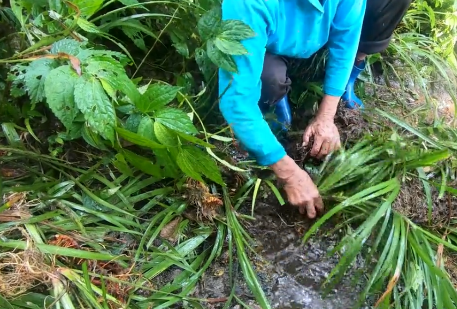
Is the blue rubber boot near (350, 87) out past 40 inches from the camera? Yes
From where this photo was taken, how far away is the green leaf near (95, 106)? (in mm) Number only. 1410
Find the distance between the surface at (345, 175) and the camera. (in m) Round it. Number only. 1.82
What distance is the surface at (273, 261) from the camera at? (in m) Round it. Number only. 1.77
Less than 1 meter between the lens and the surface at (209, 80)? No
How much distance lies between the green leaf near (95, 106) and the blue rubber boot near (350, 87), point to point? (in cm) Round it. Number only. 100
